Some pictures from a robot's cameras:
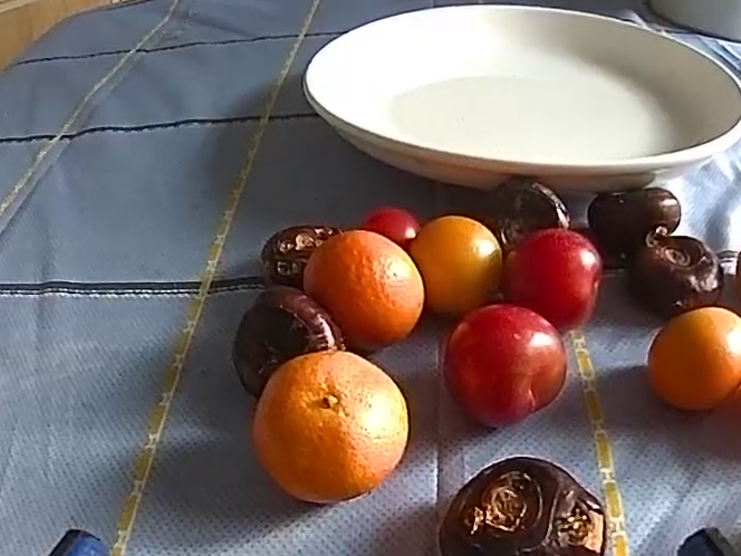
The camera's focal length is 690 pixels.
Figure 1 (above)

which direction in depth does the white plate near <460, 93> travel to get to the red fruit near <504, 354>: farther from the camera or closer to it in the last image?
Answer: closer
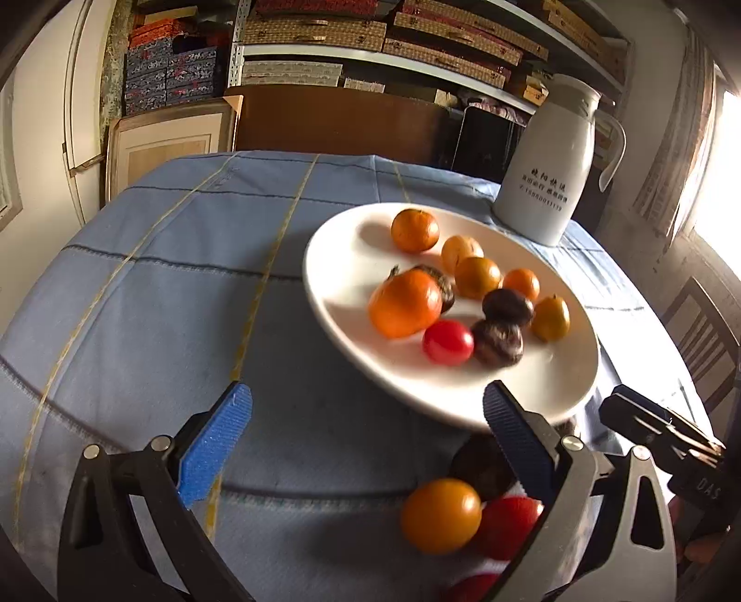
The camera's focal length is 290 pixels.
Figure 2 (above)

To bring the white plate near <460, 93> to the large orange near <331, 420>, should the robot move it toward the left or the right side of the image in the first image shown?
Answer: left
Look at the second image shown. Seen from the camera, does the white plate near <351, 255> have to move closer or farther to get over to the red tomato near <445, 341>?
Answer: closer
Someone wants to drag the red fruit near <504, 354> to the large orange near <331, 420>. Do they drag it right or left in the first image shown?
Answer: left
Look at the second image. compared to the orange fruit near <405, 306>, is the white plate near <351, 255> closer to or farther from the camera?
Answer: farther
